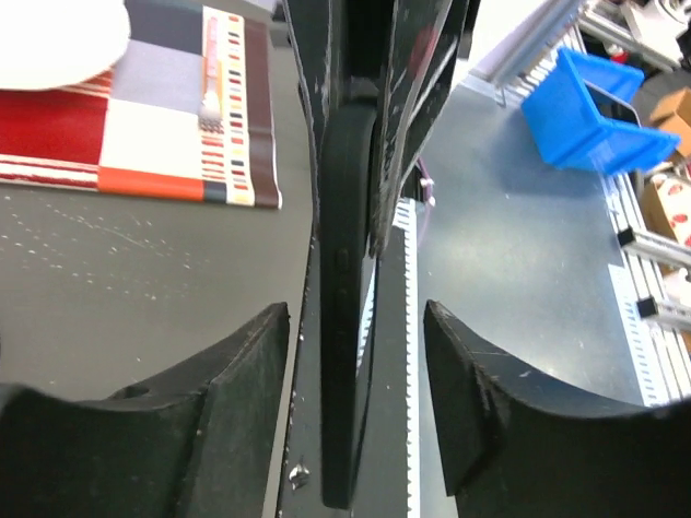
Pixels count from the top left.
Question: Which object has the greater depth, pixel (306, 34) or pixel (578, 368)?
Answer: pixel (578, 368)

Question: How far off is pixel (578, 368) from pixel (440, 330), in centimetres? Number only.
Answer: 50.4

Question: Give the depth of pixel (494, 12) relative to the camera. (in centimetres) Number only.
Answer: 38.0

